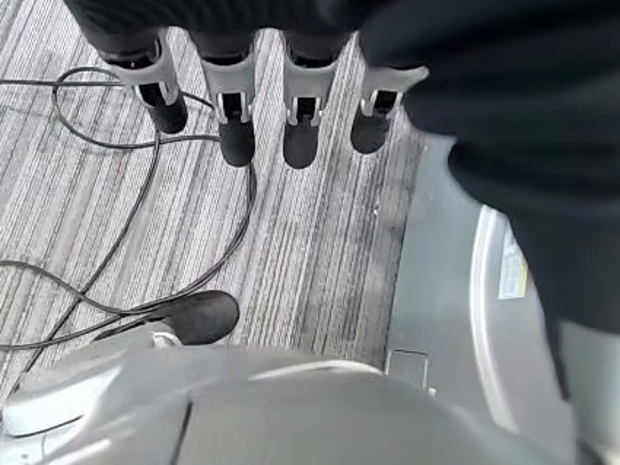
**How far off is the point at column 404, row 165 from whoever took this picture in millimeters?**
Around 671 mm

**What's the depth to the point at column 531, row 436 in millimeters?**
Around 356 mm

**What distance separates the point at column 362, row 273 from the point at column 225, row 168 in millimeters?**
Around 233 mm

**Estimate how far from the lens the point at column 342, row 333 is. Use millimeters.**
Around 601 mm

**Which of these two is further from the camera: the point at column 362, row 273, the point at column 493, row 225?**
The point at column 362, row 273

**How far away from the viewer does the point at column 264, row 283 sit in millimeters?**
Around 585 mm

